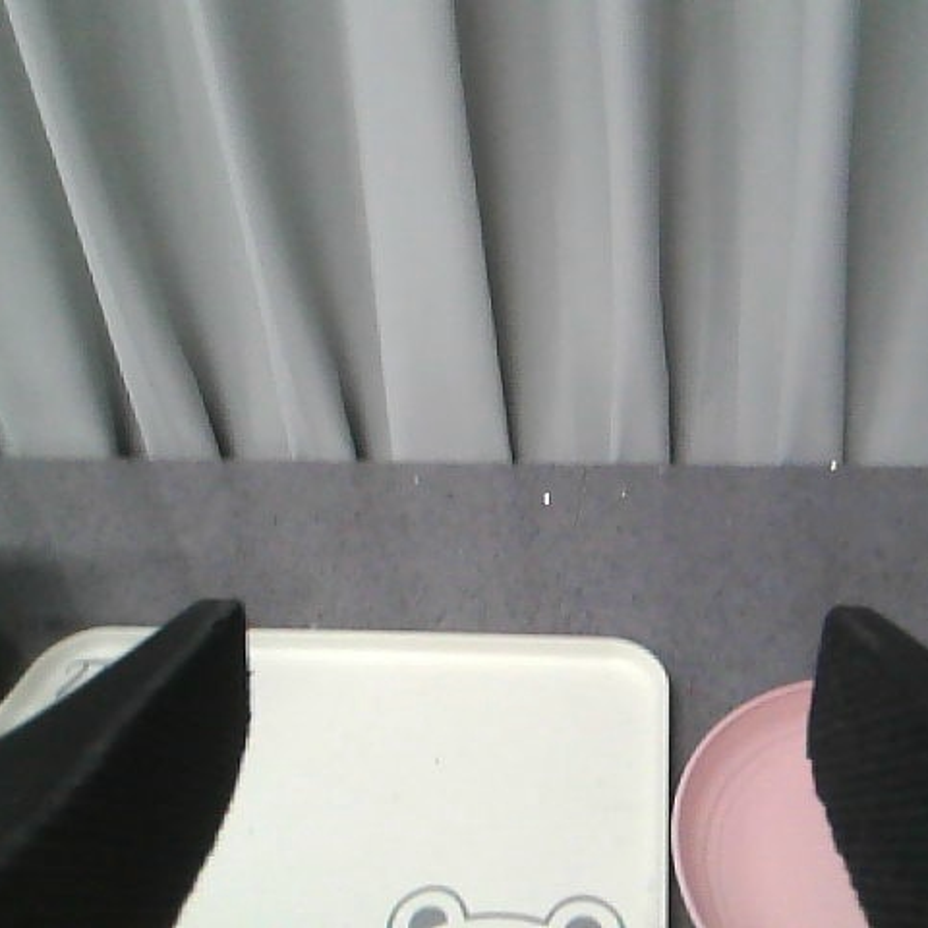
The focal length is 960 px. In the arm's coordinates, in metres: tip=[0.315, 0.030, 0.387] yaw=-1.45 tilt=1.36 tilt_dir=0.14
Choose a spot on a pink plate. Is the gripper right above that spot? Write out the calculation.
Pink plate: at (756, 859)
Spot straight below the gripper: below the picture
Offset right in the picture ≈ 0.073 m
Offset up in the picture ≈ 0.183 m
Picture right, in the arm's axes = (cos(yaw), sin(yaw)) = (cos(-1.45), sin(-1.45)) = (0.121, -0.993)
Picture up, in the arm's axes = (-sin(yaw), cos(yaw)) = (0.993, 0.121)
Move = offset right * picture right + offset up * picture up = 0.073 * (0.121, -0.993) + 0.183 * (0.993, 0.121) = (0.191, -0.050) m
Goal = tip + move = (0.315, 0.030) + (0.191, -0.050) = (0.506, -0.020) m
Length of the move = sqrt(0.191^2 + (-0.050)^2) = 0.197 m
Lined up (within 0.02 m)? 0.197 >= 0.02, so no
